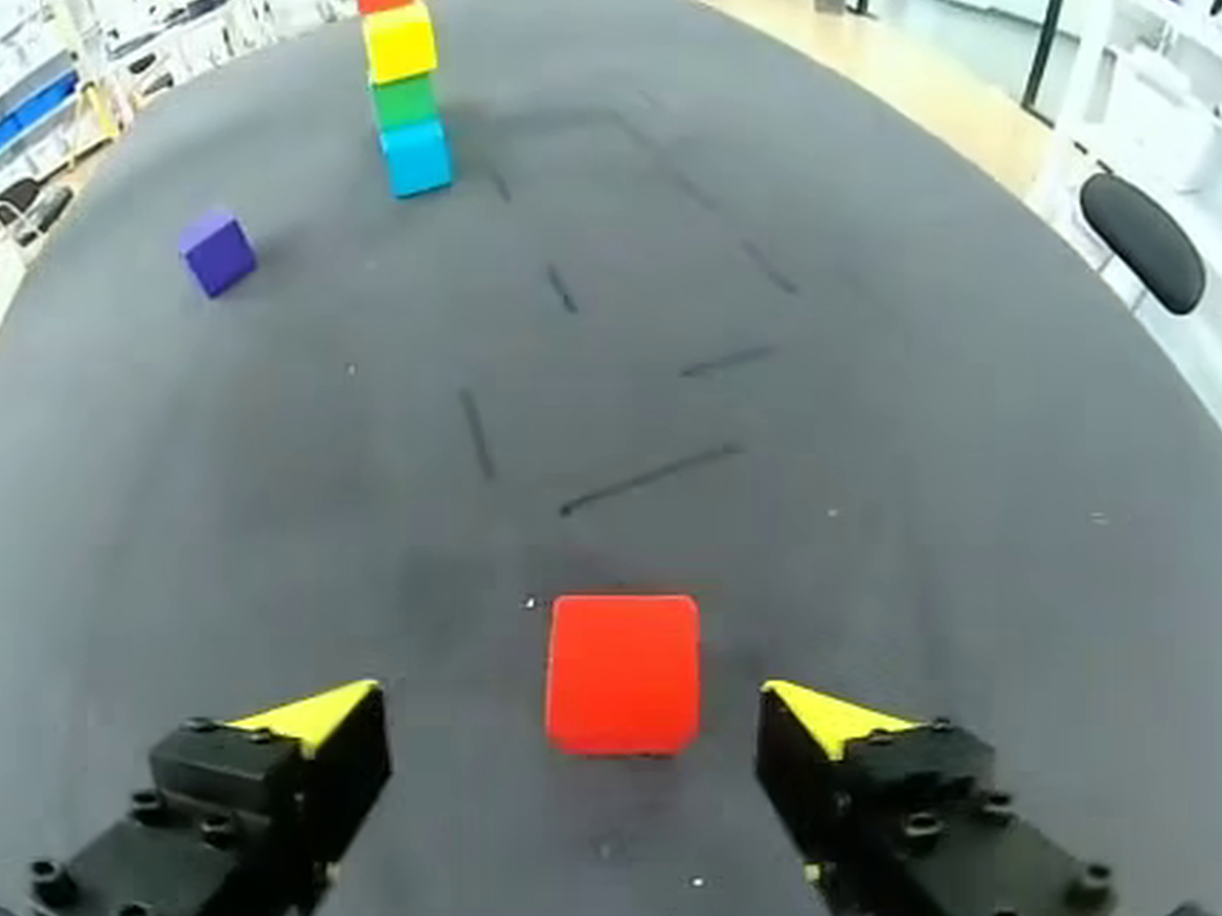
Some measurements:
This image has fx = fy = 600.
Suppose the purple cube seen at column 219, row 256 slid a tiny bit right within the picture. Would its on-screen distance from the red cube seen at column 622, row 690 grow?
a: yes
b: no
b
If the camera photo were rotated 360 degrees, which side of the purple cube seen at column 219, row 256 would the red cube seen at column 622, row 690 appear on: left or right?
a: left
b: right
b
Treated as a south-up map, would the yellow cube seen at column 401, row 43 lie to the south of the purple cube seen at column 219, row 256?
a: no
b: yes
b
